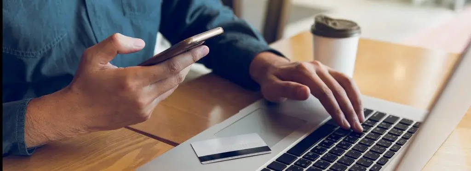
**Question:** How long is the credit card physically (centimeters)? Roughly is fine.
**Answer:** 9

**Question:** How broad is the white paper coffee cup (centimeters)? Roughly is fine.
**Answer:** 8

